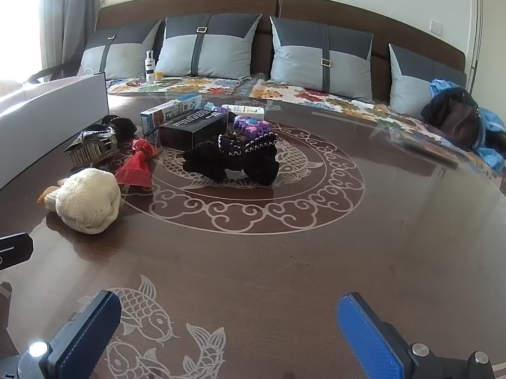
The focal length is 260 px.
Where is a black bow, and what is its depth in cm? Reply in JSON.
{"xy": [210, 159], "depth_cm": 27.0}
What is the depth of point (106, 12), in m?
1.27
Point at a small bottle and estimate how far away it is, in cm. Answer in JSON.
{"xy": [150, 65], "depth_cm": 106.5}
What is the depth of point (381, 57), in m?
1.07
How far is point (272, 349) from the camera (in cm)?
14.6
